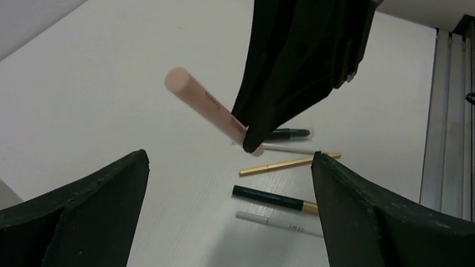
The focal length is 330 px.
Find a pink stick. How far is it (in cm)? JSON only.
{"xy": [180, 84], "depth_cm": 15.0}
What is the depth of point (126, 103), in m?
0.519
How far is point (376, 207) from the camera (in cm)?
8.3
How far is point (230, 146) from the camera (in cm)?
48.1
